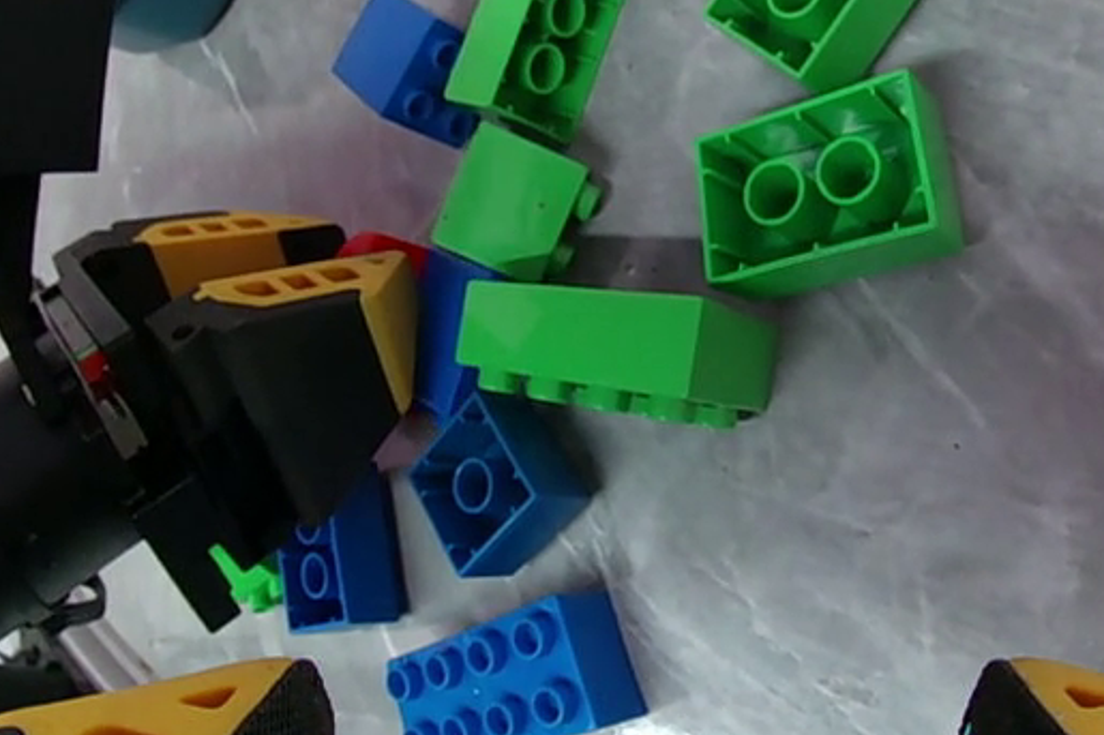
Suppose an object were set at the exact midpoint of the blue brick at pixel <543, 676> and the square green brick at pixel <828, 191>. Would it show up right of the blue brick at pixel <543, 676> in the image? Yes
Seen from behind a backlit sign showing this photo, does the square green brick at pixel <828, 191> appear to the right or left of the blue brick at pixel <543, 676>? Left
